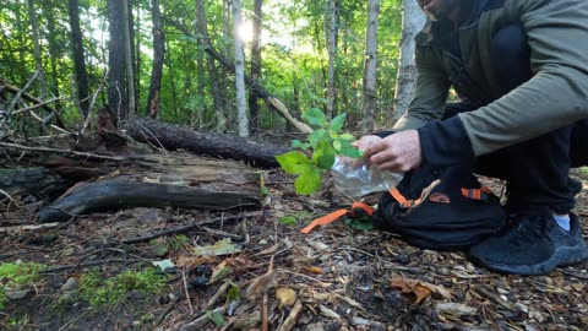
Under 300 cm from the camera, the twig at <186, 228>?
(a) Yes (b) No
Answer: a
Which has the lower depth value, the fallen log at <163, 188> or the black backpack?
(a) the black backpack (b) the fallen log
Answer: a
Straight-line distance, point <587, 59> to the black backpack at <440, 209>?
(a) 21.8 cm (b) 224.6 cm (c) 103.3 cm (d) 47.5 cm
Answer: d
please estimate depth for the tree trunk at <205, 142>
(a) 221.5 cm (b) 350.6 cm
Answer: a
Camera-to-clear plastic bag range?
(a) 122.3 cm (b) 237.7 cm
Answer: a
